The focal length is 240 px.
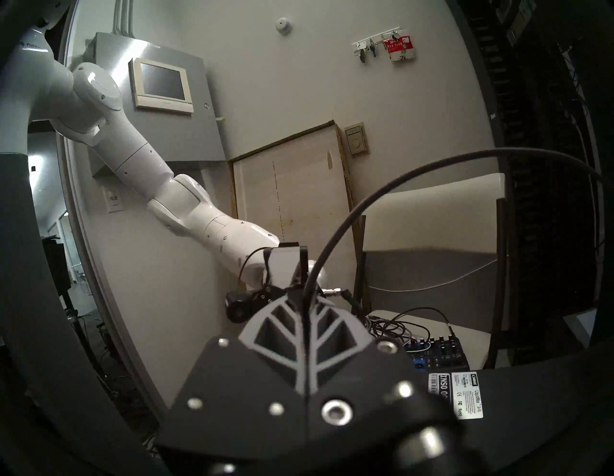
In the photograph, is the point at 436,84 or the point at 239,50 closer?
the point at 436,84

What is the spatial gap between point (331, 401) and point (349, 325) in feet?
0.116

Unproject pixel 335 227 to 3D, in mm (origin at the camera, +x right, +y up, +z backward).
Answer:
(135, 20, -1001)

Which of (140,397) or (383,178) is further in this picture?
(140,397)

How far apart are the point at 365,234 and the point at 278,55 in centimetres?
98.2

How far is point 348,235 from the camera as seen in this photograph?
97.7 cm

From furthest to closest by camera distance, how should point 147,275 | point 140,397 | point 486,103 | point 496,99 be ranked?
1. point 140,397
2. point 147,275
3. point 486,103
4. point 496,99

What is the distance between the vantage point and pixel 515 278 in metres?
0.764

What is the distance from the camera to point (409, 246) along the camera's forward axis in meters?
0.781

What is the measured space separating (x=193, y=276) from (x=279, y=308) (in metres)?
1.268

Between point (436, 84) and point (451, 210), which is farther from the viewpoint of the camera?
point (436, 84)

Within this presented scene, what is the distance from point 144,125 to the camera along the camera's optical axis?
33.84 inches

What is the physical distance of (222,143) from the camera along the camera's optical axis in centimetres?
132.3

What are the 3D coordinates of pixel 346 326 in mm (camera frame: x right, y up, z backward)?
(17, -36, -88)

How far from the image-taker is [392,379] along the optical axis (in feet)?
0.199

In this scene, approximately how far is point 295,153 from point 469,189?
28.59 inches

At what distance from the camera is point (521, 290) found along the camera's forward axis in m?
0.746

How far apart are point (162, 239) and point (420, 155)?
1.228m

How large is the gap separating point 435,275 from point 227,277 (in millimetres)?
1143

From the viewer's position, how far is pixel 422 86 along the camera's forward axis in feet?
2.822

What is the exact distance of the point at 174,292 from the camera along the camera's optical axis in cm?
110.5

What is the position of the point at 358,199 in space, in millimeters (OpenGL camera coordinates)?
(252, 150, -1069)

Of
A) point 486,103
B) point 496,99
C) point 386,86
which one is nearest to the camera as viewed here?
point 496,99
